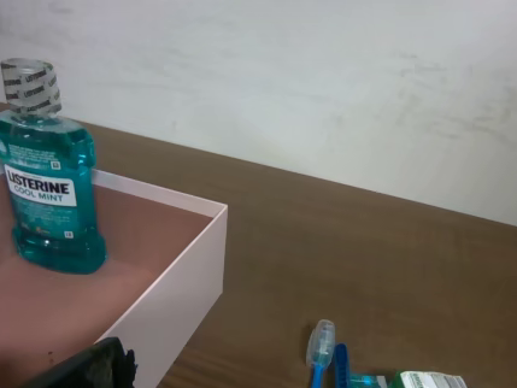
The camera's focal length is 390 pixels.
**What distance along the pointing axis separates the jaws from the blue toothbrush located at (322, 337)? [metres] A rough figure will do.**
About 0.17 m

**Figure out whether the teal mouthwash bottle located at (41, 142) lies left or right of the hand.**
Left

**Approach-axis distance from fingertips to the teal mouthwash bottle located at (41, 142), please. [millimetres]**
About 207 mm

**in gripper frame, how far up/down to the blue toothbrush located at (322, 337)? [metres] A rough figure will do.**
0.15 m down

